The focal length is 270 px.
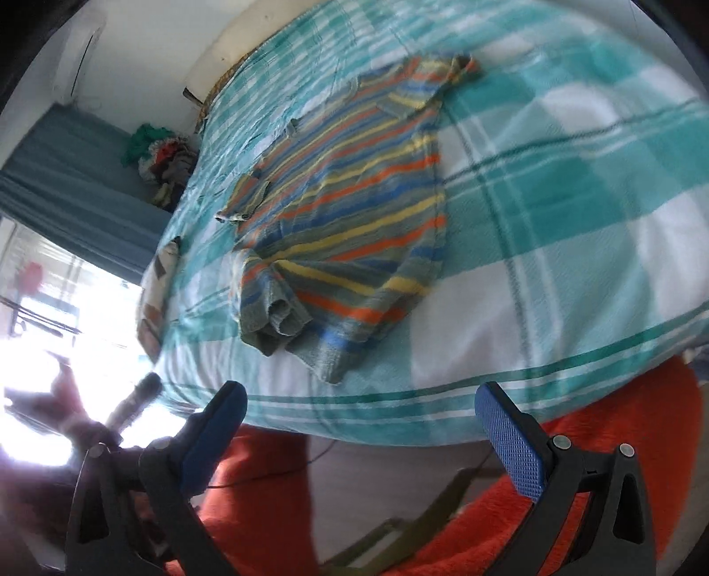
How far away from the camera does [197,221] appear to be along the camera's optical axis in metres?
0.702

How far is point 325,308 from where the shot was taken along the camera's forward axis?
236mm

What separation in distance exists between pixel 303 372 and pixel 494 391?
0.176 metres

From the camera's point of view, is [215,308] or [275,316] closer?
[275,316]

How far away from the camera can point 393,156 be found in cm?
25.1

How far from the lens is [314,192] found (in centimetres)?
31.3

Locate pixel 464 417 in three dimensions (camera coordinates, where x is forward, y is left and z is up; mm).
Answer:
(161, -70, -76)

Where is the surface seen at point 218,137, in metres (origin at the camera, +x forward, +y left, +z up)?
(1.201, 0.813, 0.960)

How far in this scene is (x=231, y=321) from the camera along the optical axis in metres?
0.354

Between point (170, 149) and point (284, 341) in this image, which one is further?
point (170, 149)

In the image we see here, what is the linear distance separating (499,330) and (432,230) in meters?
0.088

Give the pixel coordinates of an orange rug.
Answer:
(576, 500)

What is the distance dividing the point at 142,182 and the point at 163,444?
2661mm

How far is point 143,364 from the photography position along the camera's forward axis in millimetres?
718

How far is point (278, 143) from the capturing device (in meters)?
0.475

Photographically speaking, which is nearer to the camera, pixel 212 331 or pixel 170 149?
pixel 212 331

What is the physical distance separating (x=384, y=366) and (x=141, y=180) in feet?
8.703

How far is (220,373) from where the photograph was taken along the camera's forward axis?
1.089ft
